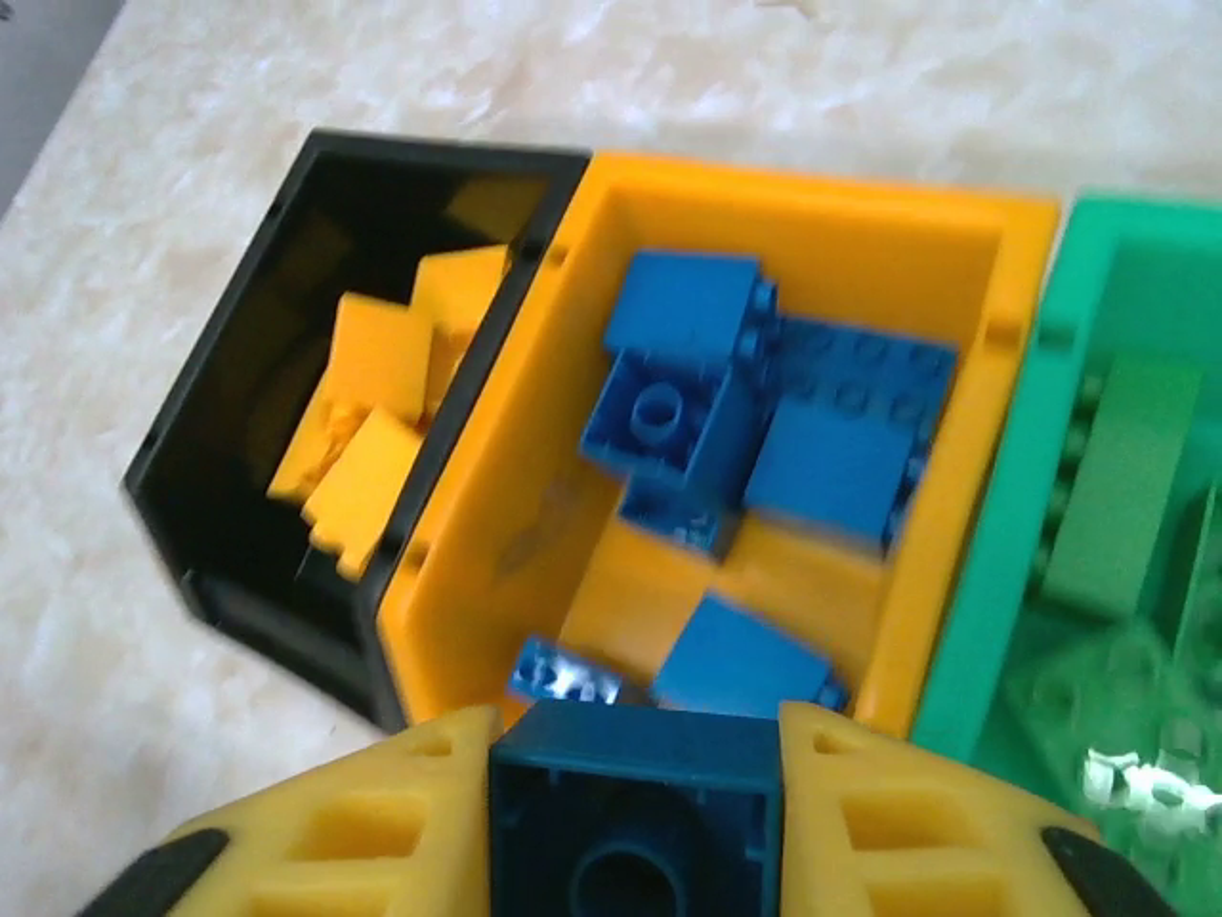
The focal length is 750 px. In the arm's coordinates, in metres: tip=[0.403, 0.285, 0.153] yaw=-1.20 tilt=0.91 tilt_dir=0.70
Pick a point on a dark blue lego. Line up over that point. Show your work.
Dark blue lego: at (638, 782)
Going straight down, the gripper lands at: (616, 750)
Gap right in the picture ≈ 0.006 m
Gap up in the picture ≈ -0.003 m
Picture right, in the arm's axes = (cos(yaw), sin(yaw)) = (cos(-1.20), sin(-1.20)) = (0.362, -0.932)
Picture up, in the arm's axes = (-sin(yaw), cos(yaw)) = (0.932, 0.362)
Move = gap right * picture right + gap up * picture up = 0.006 * (0.362, -0.932) + (-0.003) * (0.932, 0.362) = (-0.001, -0.007) m
Target = tip + move = (0.403, 0.285) + (-0.001, -0.007) = (0.402, 0.278) m
Length of the move = sqrt((-0.001)^2 + (-0.007)^2) = 0.007 m
Lined up before the move (within 0.02 m)? 0.007 < 0.02, so yes
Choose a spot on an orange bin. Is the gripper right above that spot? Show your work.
Orange bin: at (478, 572)
Going straight down, the gripper lands at: (616, 750)
Gap right in the picture ≈ -0.071 m
Gap up in the picture ≈ 0.048 m
Picture right, in the arm's axes = (cos(yaw), sin(yaw)) = (cos(-1.20), sin(-1.20)) = (0.362, -0.932)
Picture up, in the arm's axes = (-sin(yaw), cos(yaw)) = (0.932, 0.362)
Move = gap right * picture right + gap up * picture up = -0.071 * (0.362, -0.932) + 0.048 * (0.932, 0.362) = (0.019, 0.084) m
Target = tip + move = (0.403, 0.285) + (0.019, 0.084) = (0.422, 0.369) m
Length of the move = sqrt(0.019^2 + 0.084^2) = 0.086 m
Lined up (within 0.02 m)? 0.086 >= 0.02, so no
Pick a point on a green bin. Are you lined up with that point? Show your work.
Green bin: at (974, 612)
Going straight down, the gripper lands at: (616, 750)
Gap right in the picture ≈ 0.046 m
Gap up in the picture ≈ 0.025 m
Picture right, in the arm's axes = (cos(yaw), sin(yaw)) = (cos(-1.20), sin(-1.20)) = (0.362, -0.932)
Picture up, in the arm's axes = (-sin(yaw), cos(yaw)) = (0.932, 0.362)
Move = gap right * picture right + gap up * picture up = 0.046 * (0.362, -0.932) + 0.025 * (0.932, 0.362) = (0.040, -0.034) m
Target = tip + move = (0.403, 0.285) + (0.040, -0.034) = (0.443, 0.251) m
Length of the move = sqrt(0.040^2 + (-0.034)^2) = 0.052 m
Lined up (within 0.02 m)? 0.052 >= 0.02, so no
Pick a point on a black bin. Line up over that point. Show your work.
Black bin: at (230, 514)
Going straight down, the gripper lands at: (616, 750)
Gap right in the picture ≈ -0.190 m
Gap up in the picture ≈ 0.086 m
Picture right, in the arm's axes = (cos(yaw), sin(yaw)) = (cos(-1.20), sin(-1.20)) = (0.362, -0.932)
Picture up, in the arm's axes = (-sin(yaw), cos(yaw)) = (0.932, 0.362)
Move = gap right * picture right + gap up * picture up = -0.190 * (0.362, -0.932) + 0.086 * (0.932, 0.362) = (0.011, 0.208) m
Target = tip + move = (0.403, 0.285) + (0.011, 0.208) = (0.414, 0.493) m
Length of the move = sqrt(0.011^2 + 0.208^2) = 0.208 m
Lined up before the move (within 0.02 m)? 0.208 >= 0.02, so no
